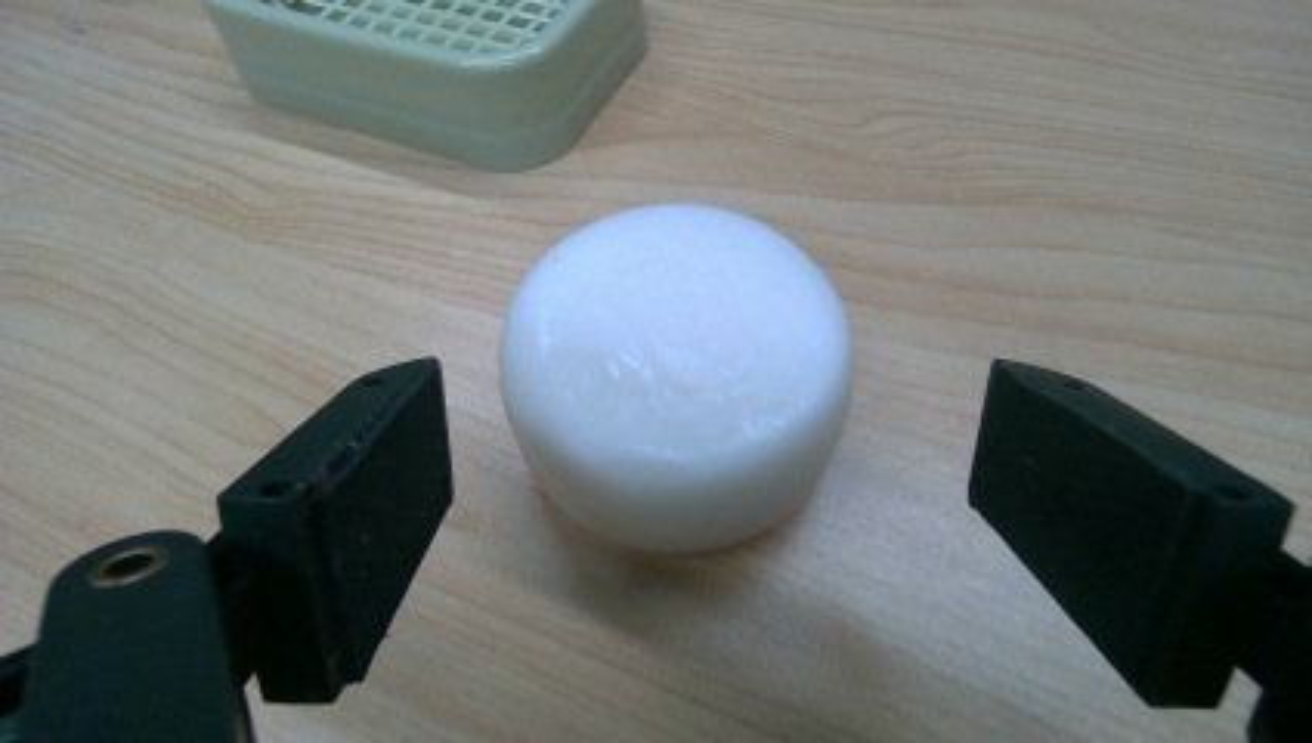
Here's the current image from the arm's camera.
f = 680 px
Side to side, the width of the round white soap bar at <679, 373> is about 6.0 cm.
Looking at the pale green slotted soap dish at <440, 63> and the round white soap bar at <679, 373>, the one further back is the pale green slotted soap dish.
